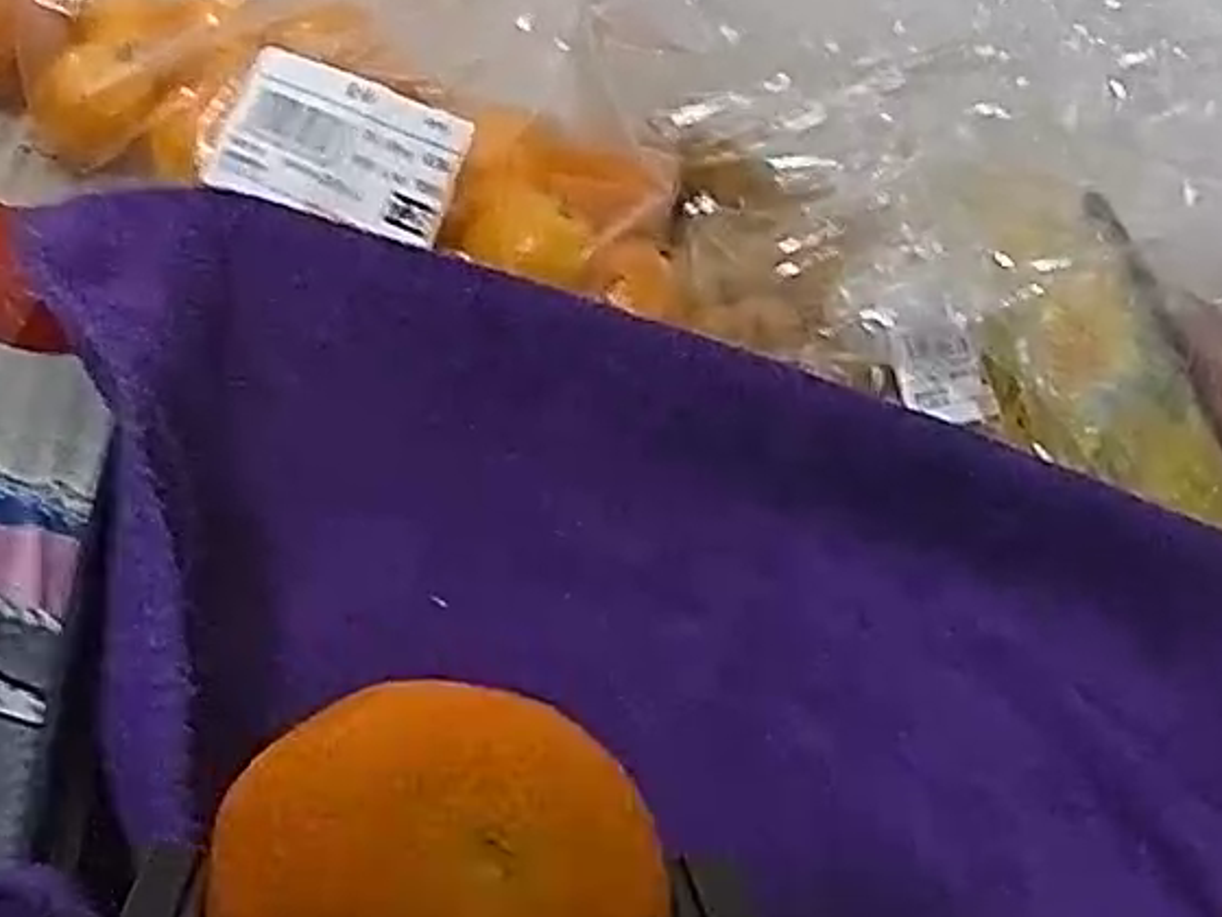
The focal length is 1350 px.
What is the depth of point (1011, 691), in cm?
27.6
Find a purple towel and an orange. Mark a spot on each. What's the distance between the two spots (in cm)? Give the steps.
Purple towel: pixel (1000, 728), depth ≈ 26.6 cm
Orange: pixel (430, 876), depth ≈ 9.9 cm
Gap in the image plane ≈ 12.0 cm
Depth gap = 26.6 - 9.9 = 16.7 cm
Straight-line distance = sqrt(gap in the image plane^2 + depth gap^2) = sqrt(12.0^2 + 16.7^2) = 20.6 cm
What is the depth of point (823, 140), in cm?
32.6
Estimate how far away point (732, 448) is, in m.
0.272
